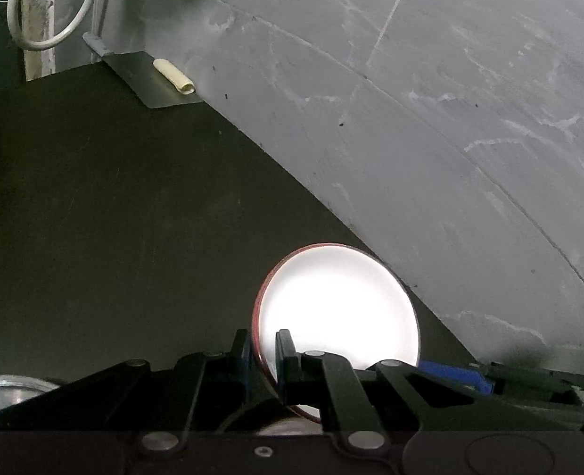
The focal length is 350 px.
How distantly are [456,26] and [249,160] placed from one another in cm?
26.0

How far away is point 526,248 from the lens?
0.823 feet

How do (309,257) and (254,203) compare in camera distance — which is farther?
(254,203)

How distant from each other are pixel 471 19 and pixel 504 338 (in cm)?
28.8

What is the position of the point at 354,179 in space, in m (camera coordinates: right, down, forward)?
(0.063, -0.059, 0.347)

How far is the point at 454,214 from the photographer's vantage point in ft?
0.949

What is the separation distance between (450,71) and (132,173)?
1.001ft

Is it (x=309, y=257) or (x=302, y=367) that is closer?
(x=302, y=367)

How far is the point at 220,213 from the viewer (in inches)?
12.81

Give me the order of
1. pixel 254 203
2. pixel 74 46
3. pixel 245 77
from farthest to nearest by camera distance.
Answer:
1. pixel 74 46
2. pixel 245 77
3. pixel 254 203

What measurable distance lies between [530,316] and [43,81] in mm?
650

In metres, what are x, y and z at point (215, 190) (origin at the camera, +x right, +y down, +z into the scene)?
(-0.076, -0.047, 0.342)

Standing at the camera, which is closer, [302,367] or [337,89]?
[302,367]

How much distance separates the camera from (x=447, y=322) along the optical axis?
1.098 feet

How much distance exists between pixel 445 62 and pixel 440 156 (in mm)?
81

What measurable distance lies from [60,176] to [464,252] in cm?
39.3

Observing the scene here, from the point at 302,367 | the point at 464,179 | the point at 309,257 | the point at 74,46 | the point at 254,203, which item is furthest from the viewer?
the point at 74,46

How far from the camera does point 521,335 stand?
277mm

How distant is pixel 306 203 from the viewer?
37.3 centimetres

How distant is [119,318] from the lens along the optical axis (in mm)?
231

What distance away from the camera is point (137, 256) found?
26.8cm

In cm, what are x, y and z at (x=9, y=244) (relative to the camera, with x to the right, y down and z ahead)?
(-23.9, 0.3, 22.7)

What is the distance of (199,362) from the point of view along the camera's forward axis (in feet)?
0.306
